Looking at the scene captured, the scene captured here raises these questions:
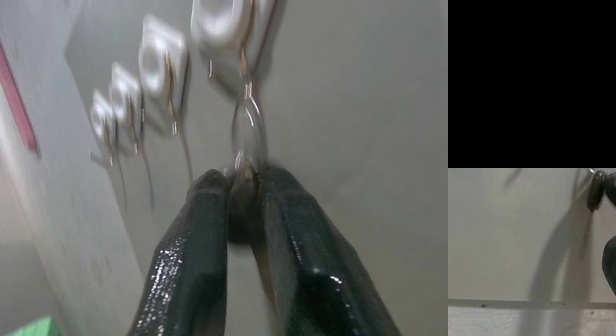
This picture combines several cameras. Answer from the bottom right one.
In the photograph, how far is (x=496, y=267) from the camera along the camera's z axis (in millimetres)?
272

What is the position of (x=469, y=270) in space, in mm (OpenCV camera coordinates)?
(-61, 18, 266)

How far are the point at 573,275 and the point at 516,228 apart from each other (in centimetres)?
8.2

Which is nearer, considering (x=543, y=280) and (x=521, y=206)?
(x=521, y=206)

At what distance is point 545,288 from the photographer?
0.971 feet

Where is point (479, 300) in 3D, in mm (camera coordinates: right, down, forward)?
(-54, 49, 285)

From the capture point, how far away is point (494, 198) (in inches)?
9.57

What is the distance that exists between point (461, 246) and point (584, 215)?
119 mm

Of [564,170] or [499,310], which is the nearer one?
[564,170]

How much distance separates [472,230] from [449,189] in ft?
0.141

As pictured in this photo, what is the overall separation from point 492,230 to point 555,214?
0.060 meters

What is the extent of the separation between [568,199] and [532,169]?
0.045m

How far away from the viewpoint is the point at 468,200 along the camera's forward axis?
238 millimetres

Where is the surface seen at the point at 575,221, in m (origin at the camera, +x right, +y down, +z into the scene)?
(0.040, -0.029, 0.271)

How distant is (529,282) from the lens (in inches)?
11.33

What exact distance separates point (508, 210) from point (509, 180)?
0.090 feet

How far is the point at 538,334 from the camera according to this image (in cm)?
32.0

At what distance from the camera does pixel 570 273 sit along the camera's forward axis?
29.5 centimetres

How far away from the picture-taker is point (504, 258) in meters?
0.269

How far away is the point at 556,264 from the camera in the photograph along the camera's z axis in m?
0.286

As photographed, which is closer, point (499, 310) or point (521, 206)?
point (521, 206)
